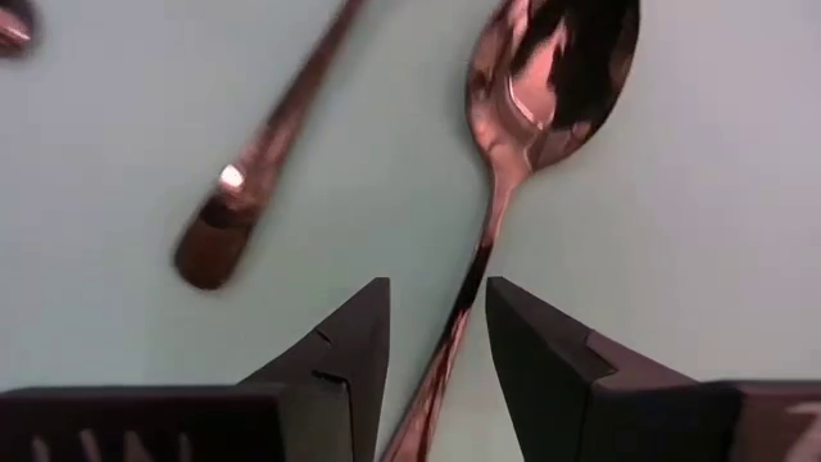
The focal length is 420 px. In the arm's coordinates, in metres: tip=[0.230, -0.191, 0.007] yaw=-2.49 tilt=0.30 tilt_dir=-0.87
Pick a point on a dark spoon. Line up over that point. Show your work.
Dark spoon: pixel (539, 77)
Going straight down, the gripper lands at: (446, 292)
Offset right in the picture ≈ 0.022 m
Offset up in the picture ≈ 0.056 m
Picture right, in the arm's axes = (cos(yaw), sin(yaw)) = (cos(-2.49), sin(-2.49)) = (-0.795, -0.606)
Picture up, in the arm's axes = (-sin(yaw), cos(yaw)) = (0.606, -0.795)
Move = offset right × picture right + offset up × picture up = 0.022 × (-0.795, -0.606) + 0.056 × (0.606, -0.795) = (0.016, -0.058) m
New position = tip + move = (0.230, -0.191) + (0.016, -0.058) = (0.246, -0.249) m
Distance to move = √(0.016² + (-0.058)²) = 0.060 m
Lined up before moving (within 0.02 m)? 0.060 ≥ 0.02, so no
